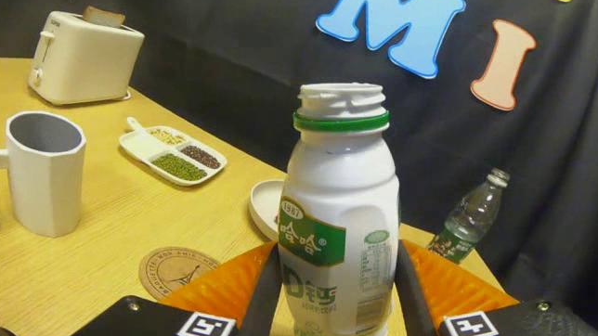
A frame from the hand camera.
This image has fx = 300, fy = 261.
Work out how much farther the point at (253, 84) lies from the camera than the point at (207, 264) does. Use mm. Leave out the unit.
475

Estimate how far from the lens the point at (384, 7) is. Use mm. Leave out the unit.
648

Depth reading at the point at (225, 245)? Use mm. Leave out the unit.
320

In terms of depth, which comes first from the camera: the point at (187, 25) or the point at (325, 96)?
point at (325, 96)

Taking depth into account, what's the distance between the point at (325, 96) and the point at (207, 264)? Use mm. Leave out the unit.
246

how far apart the point at (225, 245) and the point at (253, 84)
Use mm. Leave out the unit.
553

How far is it from the point at (501, 44) over to the point at (384, 7)? Use mm. Leave out the unit.
352

Quick one: depth of the point at (501, 44)? Use mm. Leave out the unit.
630

